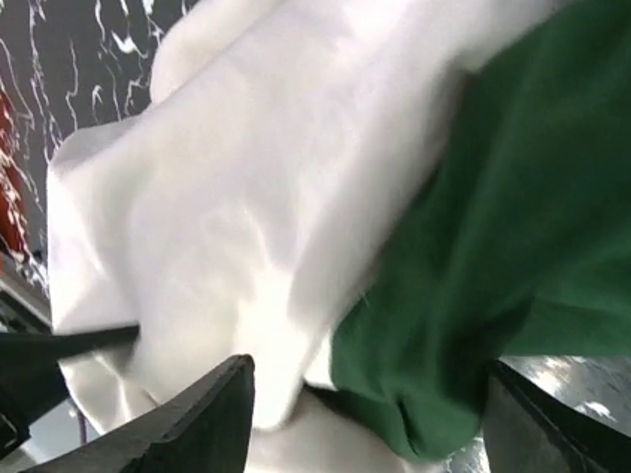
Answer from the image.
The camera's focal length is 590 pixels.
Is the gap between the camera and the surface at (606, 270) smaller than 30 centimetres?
yes
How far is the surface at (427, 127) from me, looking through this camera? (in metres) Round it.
about 0.15 metres
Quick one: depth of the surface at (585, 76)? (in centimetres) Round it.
about 12 centimetres
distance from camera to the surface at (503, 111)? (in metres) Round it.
about 0.13 metres
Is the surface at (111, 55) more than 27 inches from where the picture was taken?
no
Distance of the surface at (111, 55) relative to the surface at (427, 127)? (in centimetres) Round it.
about 22 centimetres
